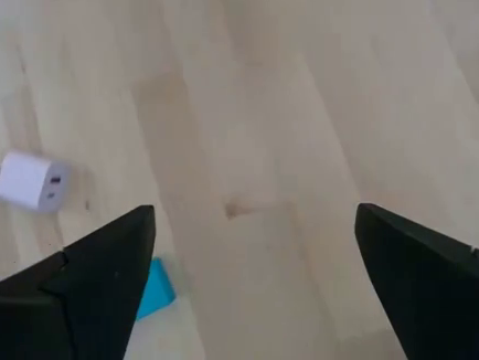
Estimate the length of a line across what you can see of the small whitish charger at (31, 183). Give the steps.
Actual size ≈ 4.1 cm
Edges: (25, 207), (38, 157)
Apparent size = √((38 - 25)² + (207 - 157)²) = 52 px
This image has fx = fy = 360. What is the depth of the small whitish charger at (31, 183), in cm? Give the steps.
Distance from the camera = focal length × actual size / apparent size = 360 × 4.1 / 52 = 28.4 cm
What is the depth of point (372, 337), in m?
0.24
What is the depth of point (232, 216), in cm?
26.9
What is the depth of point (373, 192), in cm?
24.8
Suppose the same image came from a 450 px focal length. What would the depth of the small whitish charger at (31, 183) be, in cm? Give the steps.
Distance from the camera = focal length × actual size / apparent size = 450 × 4.1 / 52 = 35.5 cm
